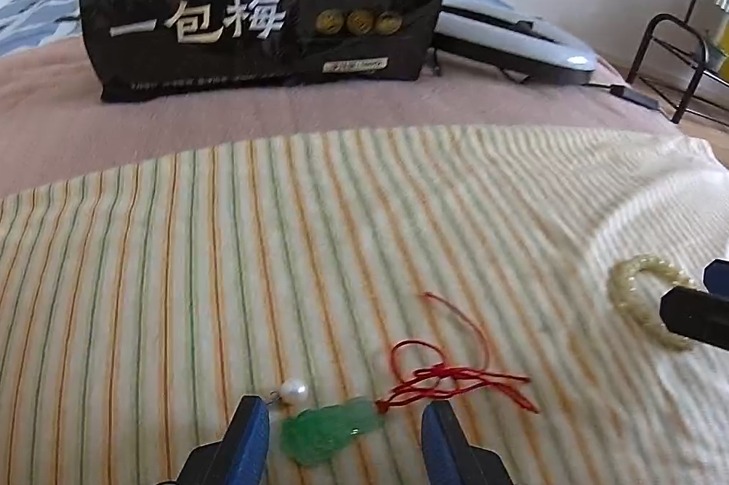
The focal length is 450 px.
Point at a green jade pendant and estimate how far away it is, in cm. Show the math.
Pixel: (313, 436)
Edges: (283, 452), (375, 406)
Span in the image = √((375 − 283)² + (452 − 406)²) = 103 px
Physical span ≈ 3.1 cm
Distance = focal length × physical span ÷ span in the image = 450 × 3.1 ÷ 103 = 13.5 cm
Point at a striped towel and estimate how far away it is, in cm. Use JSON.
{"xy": [140, 295], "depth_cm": 15.3}
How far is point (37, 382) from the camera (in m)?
0.13
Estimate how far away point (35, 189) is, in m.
0.18
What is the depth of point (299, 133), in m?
0.23
